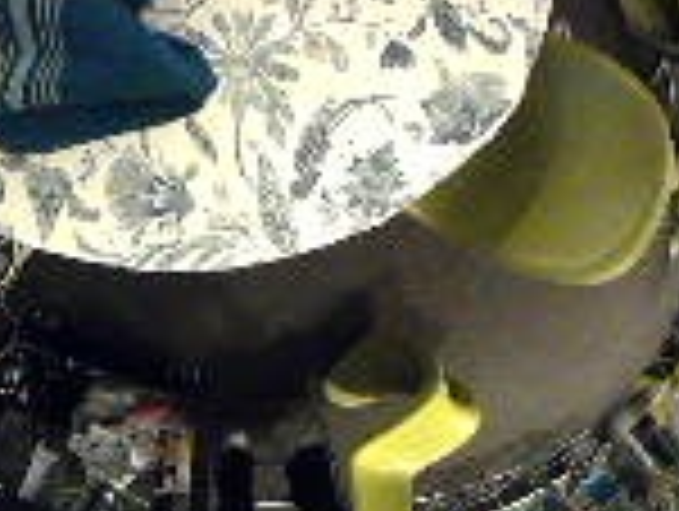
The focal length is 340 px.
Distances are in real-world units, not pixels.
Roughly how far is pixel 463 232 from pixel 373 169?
43.1 cm

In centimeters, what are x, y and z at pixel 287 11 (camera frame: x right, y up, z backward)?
(-3.3, 21.1, -25.0)

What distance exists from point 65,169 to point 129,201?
71mm

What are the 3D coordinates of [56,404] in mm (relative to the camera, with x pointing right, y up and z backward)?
(-980, -616, -936)

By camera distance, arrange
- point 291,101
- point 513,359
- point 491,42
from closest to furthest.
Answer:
1. point 291,101
2. point 491,42
3. point 513,359

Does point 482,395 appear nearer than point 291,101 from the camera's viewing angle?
No

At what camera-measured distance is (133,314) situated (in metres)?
1.178

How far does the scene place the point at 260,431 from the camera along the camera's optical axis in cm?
171.9

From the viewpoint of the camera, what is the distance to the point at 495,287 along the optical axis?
5.526ft

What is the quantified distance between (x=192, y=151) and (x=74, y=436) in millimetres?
1247

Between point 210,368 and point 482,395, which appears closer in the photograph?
point 210,368

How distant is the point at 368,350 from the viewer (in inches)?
60.05

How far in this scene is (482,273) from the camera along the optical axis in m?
1.605

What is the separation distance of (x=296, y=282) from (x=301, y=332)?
0.846 ft

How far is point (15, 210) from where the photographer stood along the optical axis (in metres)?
0.238

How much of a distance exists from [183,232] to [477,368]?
205.1 centimetres

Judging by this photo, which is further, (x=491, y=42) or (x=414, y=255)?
(x=414, y=255)

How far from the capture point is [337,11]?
264 mm

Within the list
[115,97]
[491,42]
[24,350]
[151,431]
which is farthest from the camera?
[151,431]

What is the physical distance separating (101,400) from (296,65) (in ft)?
4.134

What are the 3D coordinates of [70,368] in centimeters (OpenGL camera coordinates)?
(-87.0, -43.3, -90.4)

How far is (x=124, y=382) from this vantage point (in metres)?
1.032

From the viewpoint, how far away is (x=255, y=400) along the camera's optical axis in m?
1.592
